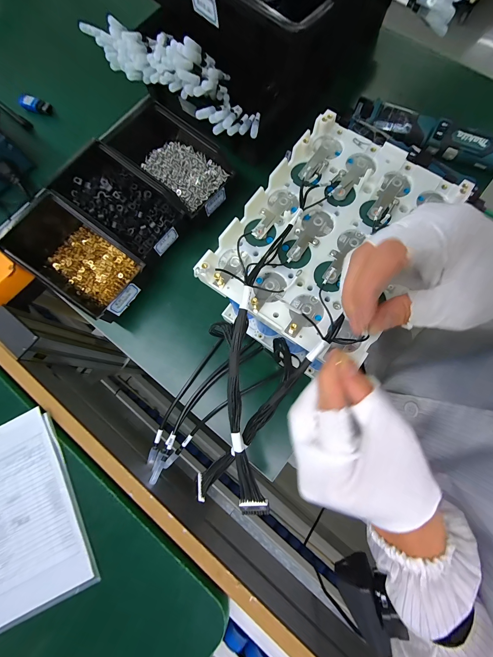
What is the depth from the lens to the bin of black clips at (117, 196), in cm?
38.6
